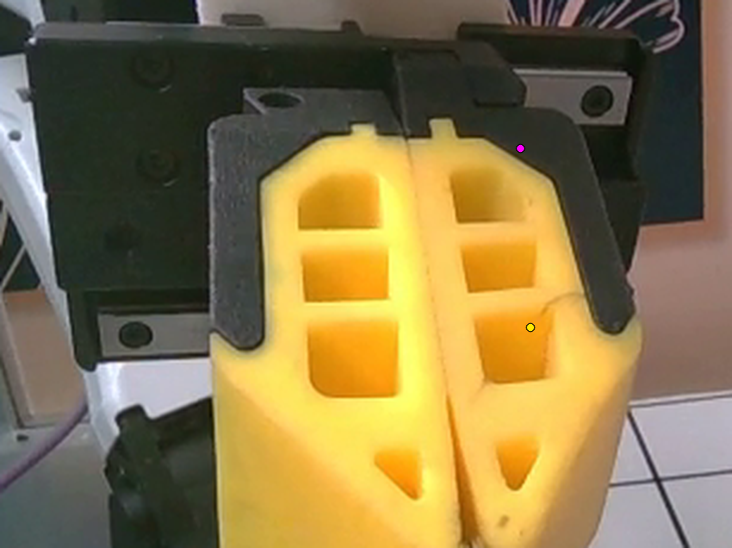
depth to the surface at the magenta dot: 132 mm
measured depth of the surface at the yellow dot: 114 mm
